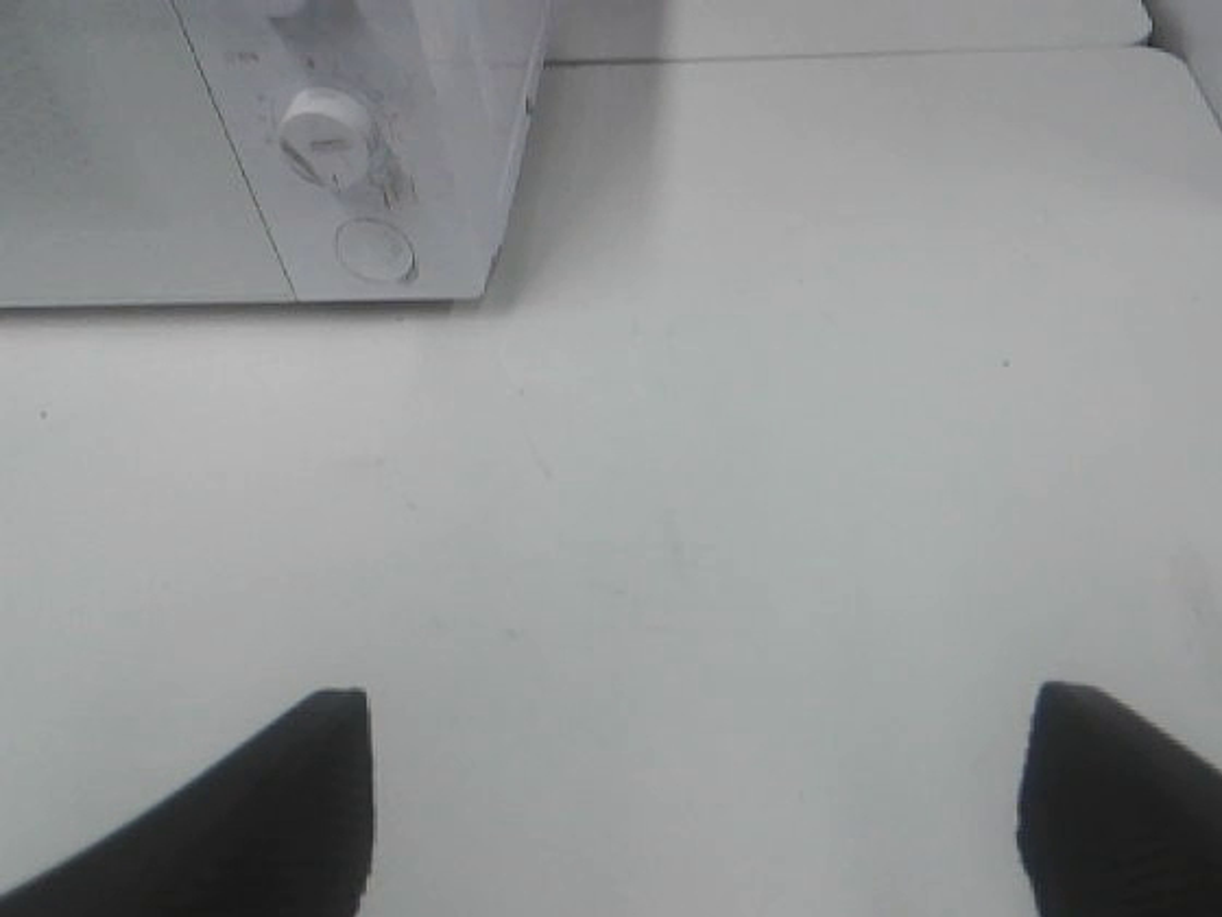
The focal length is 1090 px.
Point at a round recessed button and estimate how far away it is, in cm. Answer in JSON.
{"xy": [376, 252], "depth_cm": 50.9}
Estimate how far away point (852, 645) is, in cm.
41.5
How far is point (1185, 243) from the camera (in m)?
0.560
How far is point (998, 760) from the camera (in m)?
0.383
